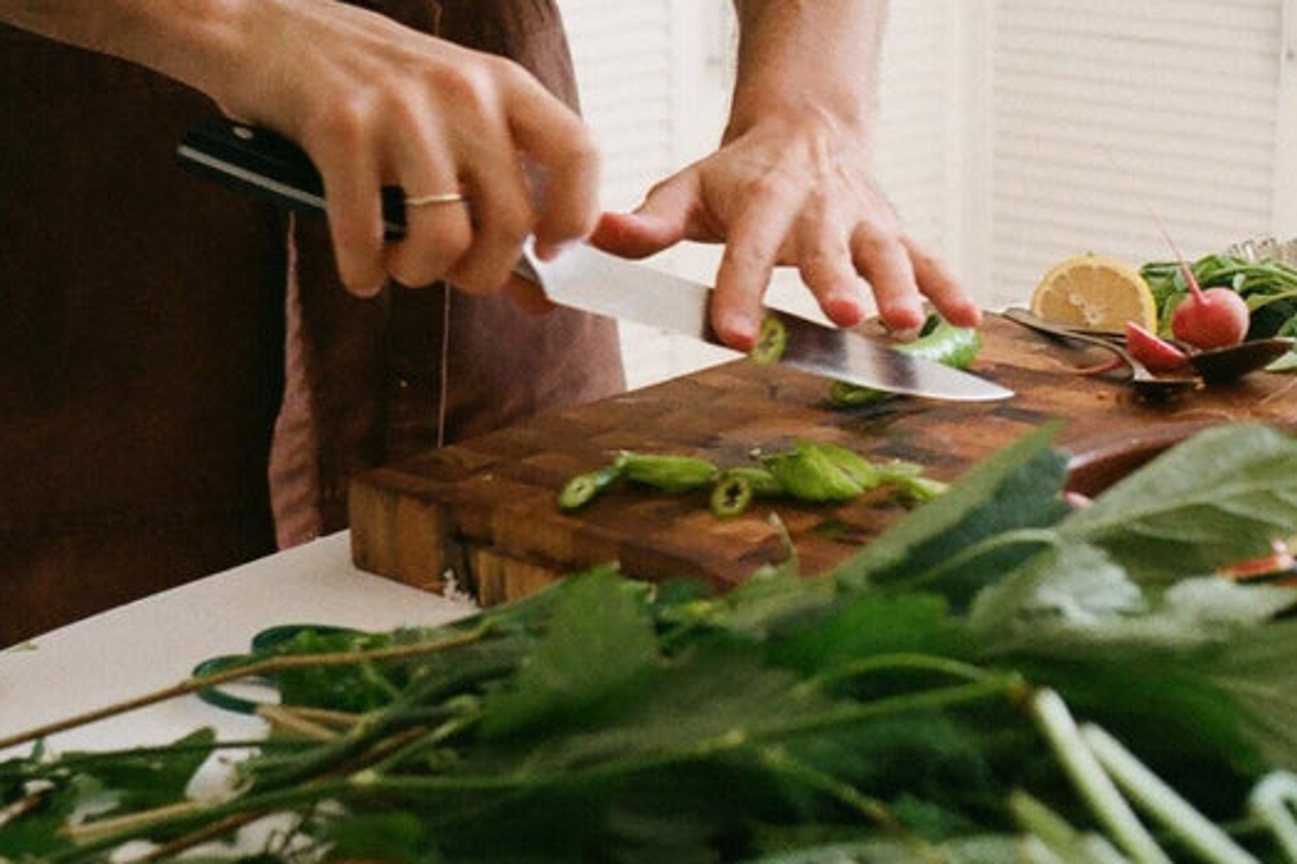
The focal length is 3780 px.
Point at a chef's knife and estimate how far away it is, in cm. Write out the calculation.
Position in the image: (591, 279)
Opposite edges: (183, 144), (1007, 392)
Span in pixels = √((1007 − 183)² + (392 − 144)²) = 861 px
True span ≈ 34.0 cm
Depth = focal length × true span ÷ span in pixels = 3780 × 34.0 ÷ 861 = 149.3 cm
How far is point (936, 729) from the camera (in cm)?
105.9
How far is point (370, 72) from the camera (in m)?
1.414
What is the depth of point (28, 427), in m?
1.812
